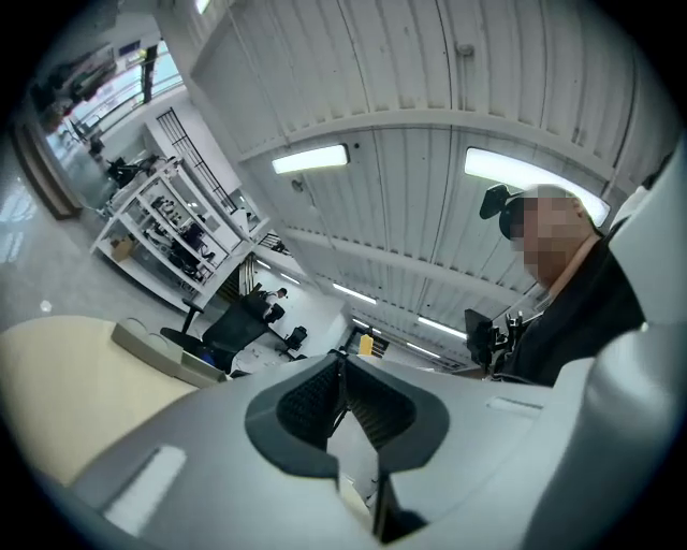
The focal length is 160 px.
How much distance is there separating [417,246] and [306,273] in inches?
147.80

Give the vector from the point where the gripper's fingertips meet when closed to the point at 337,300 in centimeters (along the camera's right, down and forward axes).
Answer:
(-23.8, 89.4, 579.9)

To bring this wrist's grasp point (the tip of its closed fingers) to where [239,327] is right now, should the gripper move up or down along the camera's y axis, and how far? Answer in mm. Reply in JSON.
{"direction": "down", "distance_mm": 427}

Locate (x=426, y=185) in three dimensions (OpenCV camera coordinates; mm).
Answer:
(863, -932, 1456)

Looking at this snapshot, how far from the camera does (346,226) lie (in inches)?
107.38

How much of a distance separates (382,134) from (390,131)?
84mm

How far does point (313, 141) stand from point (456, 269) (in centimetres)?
258.7

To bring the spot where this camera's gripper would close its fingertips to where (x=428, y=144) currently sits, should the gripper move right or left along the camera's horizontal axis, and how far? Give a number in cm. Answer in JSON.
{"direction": "right", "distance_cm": 75.6}

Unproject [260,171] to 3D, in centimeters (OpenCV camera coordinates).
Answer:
(-159.6, -197.9, 259.2)

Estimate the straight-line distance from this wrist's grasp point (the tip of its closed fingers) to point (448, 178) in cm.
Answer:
181.5

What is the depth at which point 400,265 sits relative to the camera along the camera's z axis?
97.89 inches

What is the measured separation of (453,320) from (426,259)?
1921 millimetres

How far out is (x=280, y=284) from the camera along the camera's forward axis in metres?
6.499

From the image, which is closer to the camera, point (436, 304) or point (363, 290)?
point (436, 304)

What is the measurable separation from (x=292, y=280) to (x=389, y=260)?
194.55 inches

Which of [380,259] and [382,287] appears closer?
[380,259]

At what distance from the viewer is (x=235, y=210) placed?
7282 millimetres

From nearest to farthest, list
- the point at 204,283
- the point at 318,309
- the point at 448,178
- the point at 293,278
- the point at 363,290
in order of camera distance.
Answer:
1. the point at 448,178
2. the point at 204,283
3. the point at 363,290
4. the point at 318,309
5. the point at 293,278

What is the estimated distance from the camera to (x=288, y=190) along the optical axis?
8.879 ft

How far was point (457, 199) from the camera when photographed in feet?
4.505

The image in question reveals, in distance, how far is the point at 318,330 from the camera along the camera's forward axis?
536.0 centimetres

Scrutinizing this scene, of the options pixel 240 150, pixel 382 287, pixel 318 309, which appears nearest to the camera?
pixel 240 150

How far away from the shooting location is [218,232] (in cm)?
648.8

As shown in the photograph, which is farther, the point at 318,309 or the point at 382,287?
the point at 318,309

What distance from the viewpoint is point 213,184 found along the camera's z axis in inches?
225.66

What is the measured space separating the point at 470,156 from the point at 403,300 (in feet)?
10.901

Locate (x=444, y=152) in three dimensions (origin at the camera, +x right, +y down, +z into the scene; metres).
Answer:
(0.898, -1.092, 1.096)
